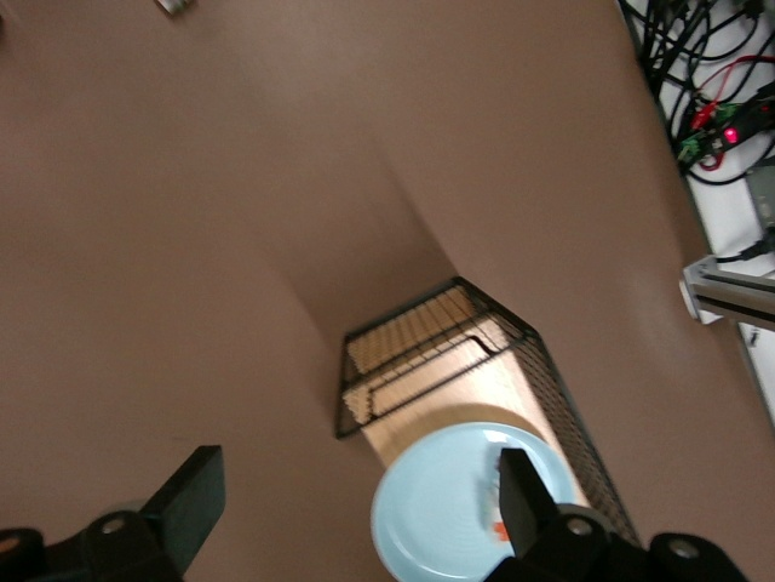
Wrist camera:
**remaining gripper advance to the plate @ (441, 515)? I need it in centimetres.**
Roughly 26.2 centimetres.

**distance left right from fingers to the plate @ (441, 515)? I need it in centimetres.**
5.7 centimetres right.

